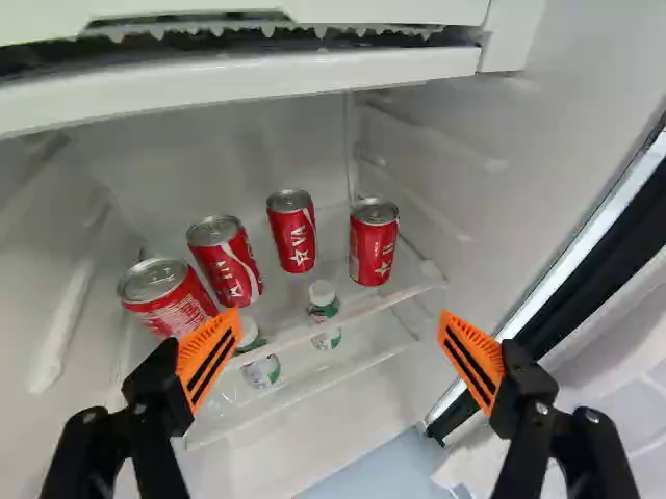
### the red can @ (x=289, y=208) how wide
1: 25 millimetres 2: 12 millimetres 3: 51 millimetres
3

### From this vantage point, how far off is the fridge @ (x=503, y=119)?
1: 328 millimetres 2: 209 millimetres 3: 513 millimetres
2

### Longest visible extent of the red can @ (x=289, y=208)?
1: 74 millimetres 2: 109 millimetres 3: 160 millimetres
2

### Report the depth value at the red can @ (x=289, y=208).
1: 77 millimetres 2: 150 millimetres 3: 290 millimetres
3

